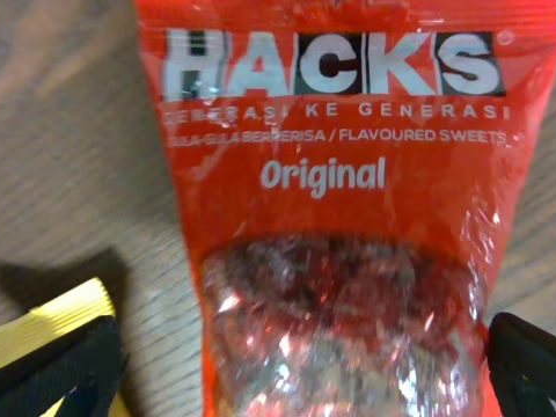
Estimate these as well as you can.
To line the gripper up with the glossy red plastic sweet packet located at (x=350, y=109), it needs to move 0.5 inches right.
